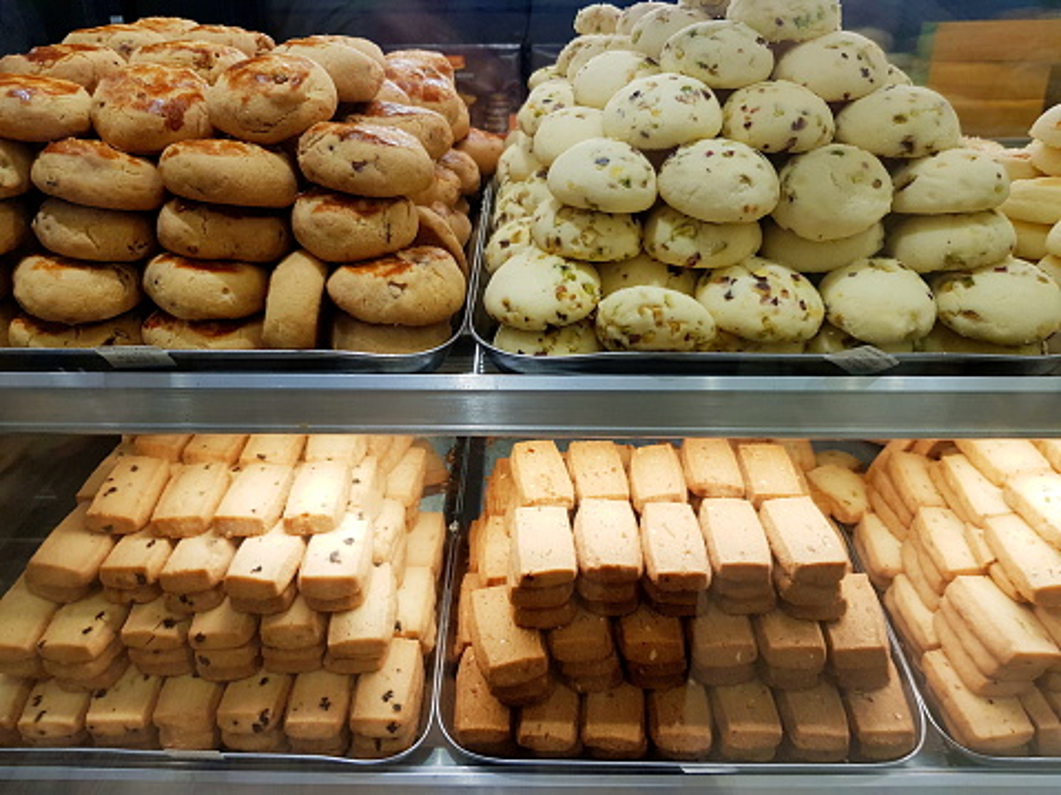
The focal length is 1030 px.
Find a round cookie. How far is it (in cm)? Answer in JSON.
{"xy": [229, 173], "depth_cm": 50.6}
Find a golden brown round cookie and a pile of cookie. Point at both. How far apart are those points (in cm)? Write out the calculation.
Golden brown round cookie: pixel (399, 288), depth: about 51.5 cm
Pile of cookie: pixel (667, 612), depth: about 62.6 cm
Difference in the image plane: about 23.7 cm
Depth difference = 62.6 - 51.5 = 11.1 cm
Straight-line distance = sqrt(difference in the image plane^2 + depth difference^2) = sqrt(23.7^2 + 11.1^2) = 26.2 cm
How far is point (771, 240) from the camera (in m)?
0.553
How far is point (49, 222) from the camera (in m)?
0.519
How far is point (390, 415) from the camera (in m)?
0.488
